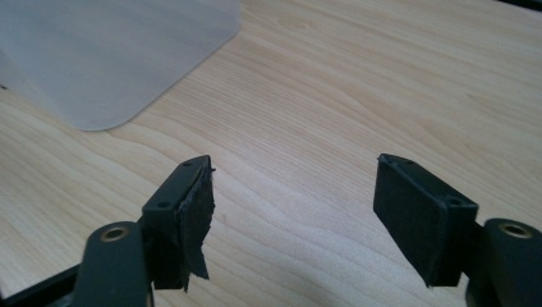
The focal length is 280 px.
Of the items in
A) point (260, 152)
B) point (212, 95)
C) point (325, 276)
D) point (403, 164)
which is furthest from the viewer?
point (212, 95)

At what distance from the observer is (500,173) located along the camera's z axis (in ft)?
0.58

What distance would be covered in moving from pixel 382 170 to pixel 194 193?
6.1 cm

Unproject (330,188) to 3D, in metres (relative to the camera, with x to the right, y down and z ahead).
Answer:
(0.036, 0.021, 0.166)

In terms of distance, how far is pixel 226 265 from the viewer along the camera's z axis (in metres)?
0.14

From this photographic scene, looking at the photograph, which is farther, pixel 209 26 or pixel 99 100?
pixel 209 26

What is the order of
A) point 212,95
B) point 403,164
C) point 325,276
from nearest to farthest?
point 403,164
point 325,276
point 212,95

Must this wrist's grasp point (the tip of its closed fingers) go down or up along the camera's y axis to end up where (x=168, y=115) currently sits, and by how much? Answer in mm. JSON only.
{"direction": "up", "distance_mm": 33}

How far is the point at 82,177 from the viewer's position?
16.3cm

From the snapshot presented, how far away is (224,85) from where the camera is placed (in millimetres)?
214

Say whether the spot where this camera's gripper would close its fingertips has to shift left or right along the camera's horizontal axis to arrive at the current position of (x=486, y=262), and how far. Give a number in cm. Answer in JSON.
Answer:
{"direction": "right", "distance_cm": 3.9}

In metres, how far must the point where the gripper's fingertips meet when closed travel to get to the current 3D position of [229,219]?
0.06

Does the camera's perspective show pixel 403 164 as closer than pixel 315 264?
Yes

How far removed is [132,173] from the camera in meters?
0.17

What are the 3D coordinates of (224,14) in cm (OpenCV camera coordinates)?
(-3.8, -11.5, 23.0)

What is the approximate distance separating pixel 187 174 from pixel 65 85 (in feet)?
0.48

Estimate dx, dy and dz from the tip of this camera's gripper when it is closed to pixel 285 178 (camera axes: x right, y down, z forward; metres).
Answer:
(0.000, 0.009, 0.056)

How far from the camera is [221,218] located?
0.15m

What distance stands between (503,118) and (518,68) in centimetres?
7.5

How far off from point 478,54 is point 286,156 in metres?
0.22

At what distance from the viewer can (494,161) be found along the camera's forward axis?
0.596 feet

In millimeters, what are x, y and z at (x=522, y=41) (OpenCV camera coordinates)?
(243, -108, 267)

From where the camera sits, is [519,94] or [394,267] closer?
[394,267]

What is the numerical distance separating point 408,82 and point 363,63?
0.04m

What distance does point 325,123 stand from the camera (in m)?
0.20

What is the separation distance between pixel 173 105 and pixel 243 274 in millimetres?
126

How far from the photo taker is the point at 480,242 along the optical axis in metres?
0.06
